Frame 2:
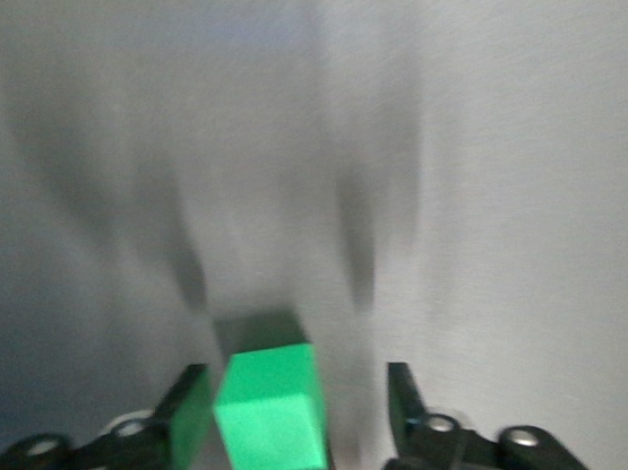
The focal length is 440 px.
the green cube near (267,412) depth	6 inches
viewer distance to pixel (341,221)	7 inches
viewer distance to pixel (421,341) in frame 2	7 inches
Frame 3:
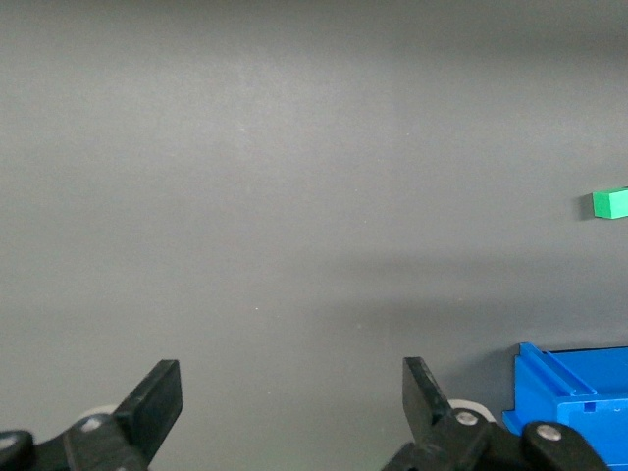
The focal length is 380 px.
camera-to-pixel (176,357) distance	24 inches
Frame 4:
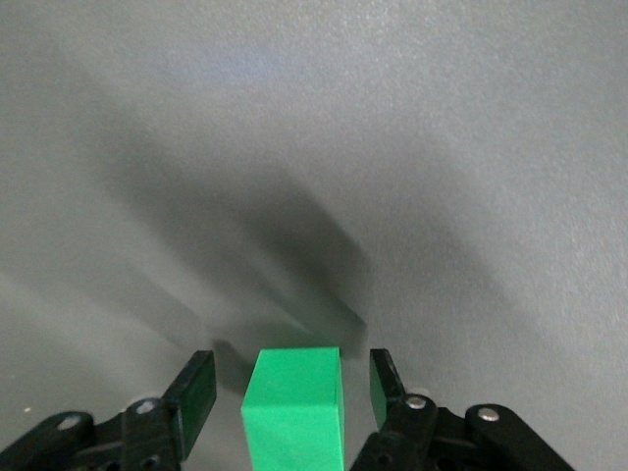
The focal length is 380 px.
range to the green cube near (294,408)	5 inches
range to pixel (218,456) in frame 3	25 inches
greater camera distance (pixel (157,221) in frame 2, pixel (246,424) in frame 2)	Pixel (157,221) in frame 2
